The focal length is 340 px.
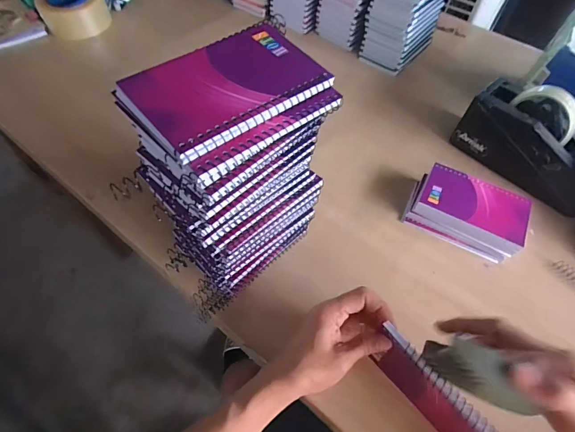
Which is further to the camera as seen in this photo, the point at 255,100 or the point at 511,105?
the point at 511,105

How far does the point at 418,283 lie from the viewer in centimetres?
42.7

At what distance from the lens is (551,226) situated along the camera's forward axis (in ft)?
1.620

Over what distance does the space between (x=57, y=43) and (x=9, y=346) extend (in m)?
1.368

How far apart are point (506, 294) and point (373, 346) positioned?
21.1 centimetres

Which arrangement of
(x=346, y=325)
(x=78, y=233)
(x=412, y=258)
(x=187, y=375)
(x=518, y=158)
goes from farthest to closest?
(x=78, y=233) > (x=187, y=375) > (x=518, y=158) > (x=412, y=258) > (x=346, y=325)

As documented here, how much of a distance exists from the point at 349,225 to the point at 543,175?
0.953 feet

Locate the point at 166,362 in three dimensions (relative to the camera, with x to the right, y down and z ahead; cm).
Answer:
(-43.0, 51.7, 122.1)

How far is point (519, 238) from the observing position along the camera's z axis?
0.419 m

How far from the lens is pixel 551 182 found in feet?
1.600

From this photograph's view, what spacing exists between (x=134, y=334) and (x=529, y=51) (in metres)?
1.520

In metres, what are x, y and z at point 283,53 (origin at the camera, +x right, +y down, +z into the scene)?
(-0.003, -0.123, 0.261)

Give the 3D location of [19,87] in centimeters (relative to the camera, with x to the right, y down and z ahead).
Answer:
(-50.8, -24.3, 65.3)

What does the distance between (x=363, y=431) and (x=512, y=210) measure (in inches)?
12.72

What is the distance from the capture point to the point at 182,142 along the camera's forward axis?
205 mm

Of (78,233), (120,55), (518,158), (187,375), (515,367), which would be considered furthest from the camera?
(78,233)

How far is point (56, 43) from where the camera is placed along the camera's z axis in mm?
707

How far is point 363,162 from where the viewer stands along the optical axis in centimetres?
53.5

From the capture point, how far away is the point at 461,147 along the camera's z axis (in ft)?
1.825

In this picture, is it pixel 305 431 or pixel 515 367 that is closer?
pixel 515 367

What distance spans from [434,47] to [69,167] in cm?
76.6

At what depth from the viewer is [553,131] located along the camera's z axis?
47.3 centimetres

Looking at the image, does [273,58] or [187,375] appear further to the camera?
[187,375]
